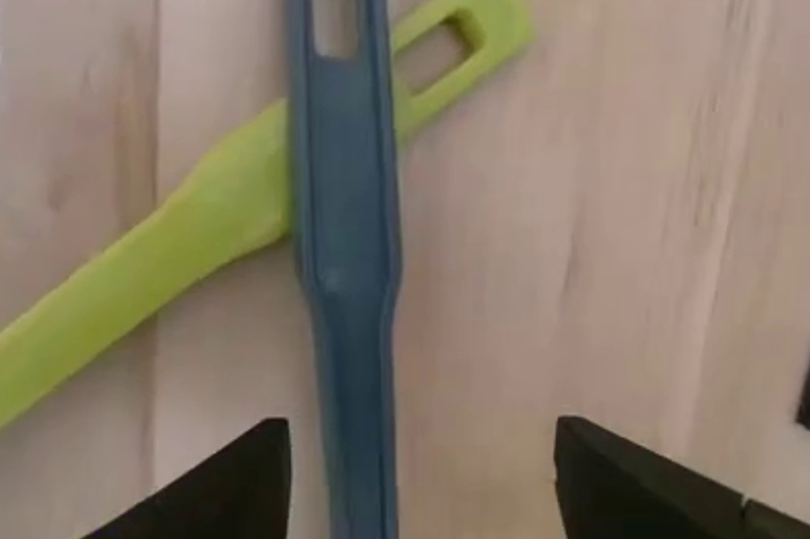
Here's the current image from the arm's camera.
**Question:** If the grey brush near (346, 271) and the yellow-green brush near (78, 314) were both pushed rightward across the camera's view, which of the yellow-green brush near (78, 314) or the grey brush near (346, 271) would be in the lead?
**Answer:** the grey brush

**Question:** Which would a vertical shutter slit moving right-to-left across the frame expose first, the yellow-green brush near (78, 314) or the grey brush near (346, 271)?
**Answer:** the grey brush

